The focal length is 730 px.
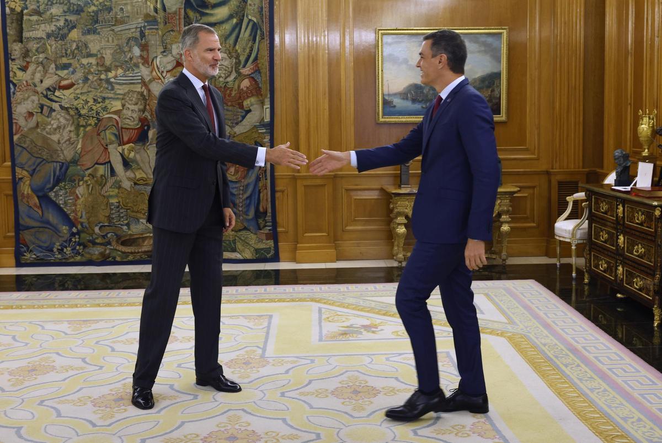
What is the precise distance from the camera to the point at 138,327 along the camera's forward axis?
5137mm

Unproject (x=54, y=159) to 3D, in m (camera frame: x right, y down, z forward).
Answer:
(-2.91, -0.65, 7.67)

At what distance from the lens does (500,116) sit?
7.70m

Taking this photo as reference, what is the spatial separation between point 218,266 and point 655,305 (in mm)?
3071

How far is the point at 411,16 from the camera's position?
761 cm

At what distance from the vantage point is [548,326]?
502 centimetres

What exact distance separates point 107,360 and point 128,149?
3.69m

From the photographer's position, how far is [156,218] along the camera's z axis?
363cm

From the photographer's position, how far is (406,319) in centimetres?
333

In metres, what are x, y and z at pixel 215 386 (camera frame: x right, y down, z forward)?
(-0.61, 0.87, 3.85)

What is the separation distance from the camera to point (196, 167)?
3629mm

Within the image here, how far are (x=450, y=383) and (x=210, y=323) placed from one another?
1.32 meters

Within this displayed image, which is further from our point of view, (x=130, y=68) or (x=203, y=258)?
(x=130, y=68)

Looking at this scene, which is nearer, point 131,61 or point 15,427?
point 15,427

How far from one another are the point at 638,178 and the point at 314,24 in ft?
11.6

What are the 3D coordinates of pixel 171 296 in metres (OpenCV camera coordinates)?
(-0.80, 0.38, 3.64)

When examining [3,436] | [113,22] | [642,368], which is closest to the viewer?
[3,436]

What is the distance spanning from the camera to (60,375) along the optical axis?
4.13 meters

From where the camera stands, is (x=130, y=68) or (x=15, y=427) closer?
(x=15, y=427)

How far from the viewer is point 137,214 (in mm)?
7754

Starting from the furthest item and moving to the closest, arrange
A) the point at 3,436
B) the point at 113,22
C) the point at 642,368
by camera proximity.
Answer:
the point at 113,22
the point at 642,368
the point at 3,436

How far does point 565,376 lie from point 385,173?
405cm

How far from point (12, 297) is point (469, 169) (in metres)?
4.55
